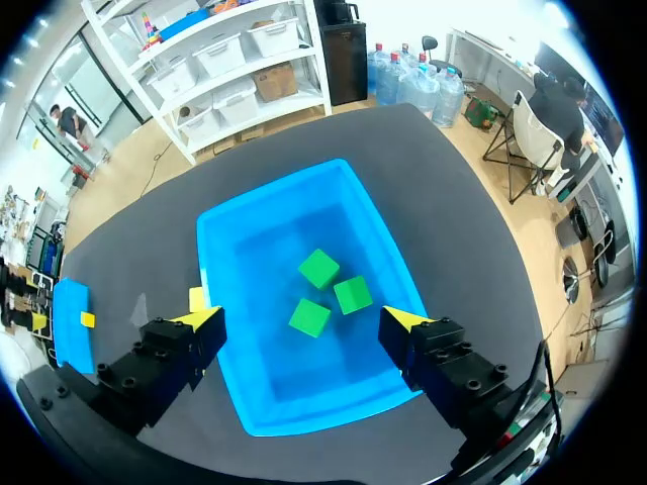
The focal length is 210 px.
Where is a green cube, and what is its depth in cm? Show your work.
Location: (354, 297)
Opposite edges: (337, 300), (368, 289)
Apparent span = sqrt((368 - 337)**2 + (300 - 289)**2) = 33 px
Physical span ~ 3.0 cm
Distance from the camera = focal length * physical span / apparent span = 210 * 3.0 / 33 = 19.1 cm
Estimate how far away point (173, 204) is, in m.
0.329
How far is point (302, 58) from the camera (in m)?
1.231
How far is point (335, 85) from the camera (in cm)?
127.5
